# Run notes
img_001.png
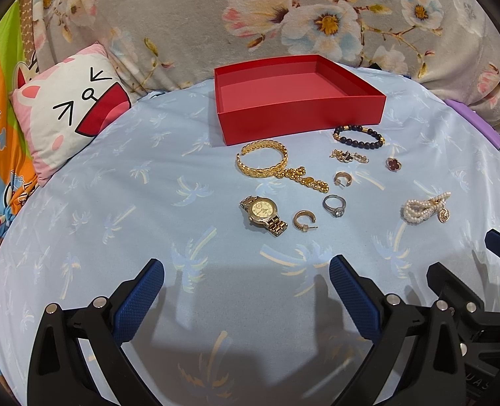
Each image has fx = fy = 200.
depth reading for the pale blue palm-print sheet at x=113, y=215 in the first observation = 19 centimetres.
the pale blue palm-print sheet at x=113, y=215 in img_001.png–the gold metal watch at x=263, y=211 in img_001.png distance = 17 centimetres.
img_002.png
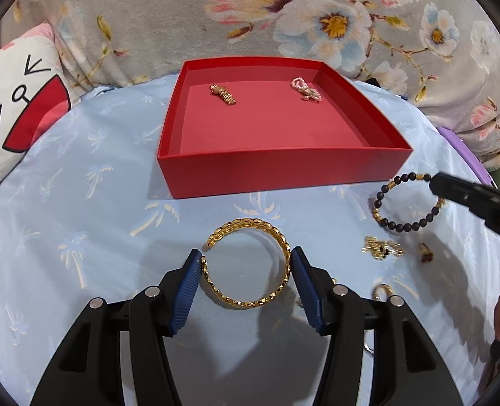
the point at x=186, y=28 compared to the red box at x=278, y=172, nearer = The red box at x=278, y=172.
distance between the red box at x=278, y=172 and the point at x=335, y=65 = 40 centimetres.
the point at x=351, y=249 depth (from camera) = 14 centimetres.
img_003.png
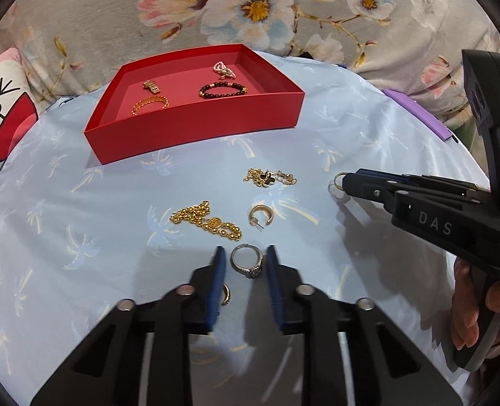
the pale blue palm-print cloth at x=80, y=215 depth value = 14 centimetres.
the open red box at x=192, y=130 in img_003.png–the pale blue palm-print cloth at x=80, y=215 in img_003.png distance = 14 centimetres.
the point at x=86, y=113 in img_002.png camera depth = 24 centimetres.
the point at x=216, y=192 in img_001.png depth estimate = 19 centimetres.
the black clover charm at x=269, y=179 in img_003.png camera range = 18 centimetres.
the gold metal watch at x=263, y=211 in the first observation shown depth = 15 centimetres.
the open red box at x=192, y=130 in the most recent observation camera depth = 19 centimetres.
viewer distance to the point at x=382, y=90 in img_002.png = 35 centimetres.
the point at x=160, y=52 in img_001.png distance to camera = 41 centimetres.
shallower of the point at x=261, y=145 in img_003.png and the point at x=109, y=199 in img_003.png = The point at x=109, y=199 in img_003.png.
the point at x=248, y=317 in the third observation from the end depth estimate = 11 centimetres.
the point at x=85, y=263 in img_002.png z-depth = 11 centimetres.
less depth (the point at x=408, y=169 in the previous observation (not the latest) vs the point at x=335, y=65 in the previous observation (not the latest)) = The point at x=408, y=169 in the previous observation (not the latest).
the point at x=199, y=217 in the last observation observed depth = 15 centimetres.
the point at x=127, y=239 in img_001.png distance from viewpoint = 17 centimetres.
